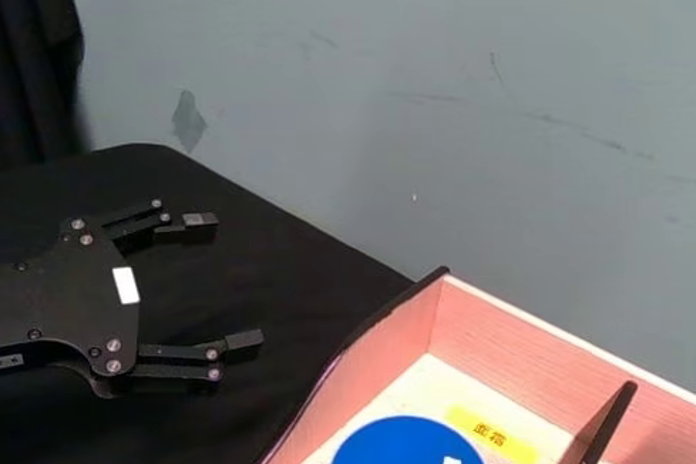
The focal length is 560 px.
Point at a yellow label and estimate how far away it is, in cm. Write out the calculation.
Pixel: (515, 453)
Opposite edges: (449, 413), (536, 461)
Apparent span = √((536 − 449)² + (461 − 413)²) = 99 px
Real span ≈ 4.9 cm
Depth = focal length × real span / apparent span = 560 × 4.9 / 99 = 27.7 cm
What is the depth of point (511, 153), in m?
0.430
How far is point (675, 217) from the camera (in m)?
0.374
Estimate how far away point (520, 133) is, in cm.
41.8
